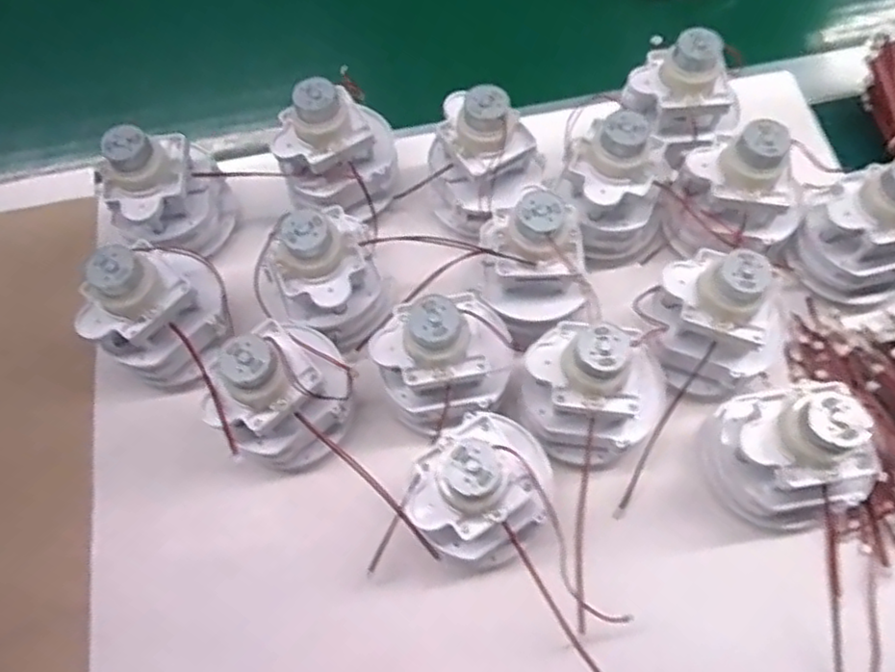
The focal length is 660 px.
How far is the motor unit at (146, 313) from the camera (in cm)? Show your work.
Edge pixels: (74, 323), (229, 323)
Physical span: about 8.3 cm
Span in pixels = 229 - 74 = 155 px
Distance from the camera = focal length * physical span / span in pixels = 660 * 8.3 / 155 = 35.3 cm
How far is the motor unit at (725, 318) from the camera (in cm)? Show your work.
Edge pixels: (706, 248), (706, 401)
Physical span: about 7.8 cm
Span in pixels = 401 - 248 = 153 px
Distance from the camera = focal length * physical span / span in pixels = 660 * 7.8 / 153 = 33.6 cm
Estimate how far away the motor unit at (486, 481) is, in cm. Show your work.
Edge pixels: (534, 436), (432, 542)
Physical span: about 6.9 cm
Span in pixels = sqrt((534 - 432)^2 + (542 - 436)^2) = 147 px
Distance from the camera = focal length * physical span / span in pixels = 660 * 6.9 / 147 = 31.0 cm
